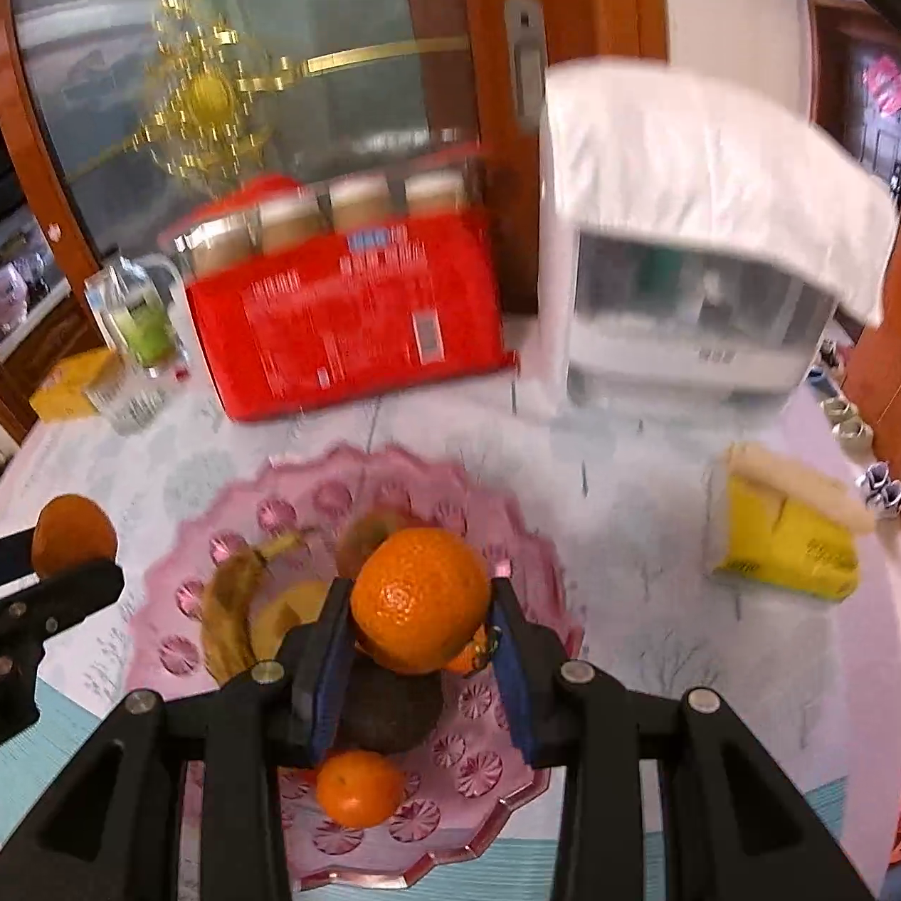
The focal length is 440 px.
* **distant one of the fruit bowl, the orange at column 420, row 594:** the fruit bowl
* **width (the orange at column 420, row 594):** 1.3 inches
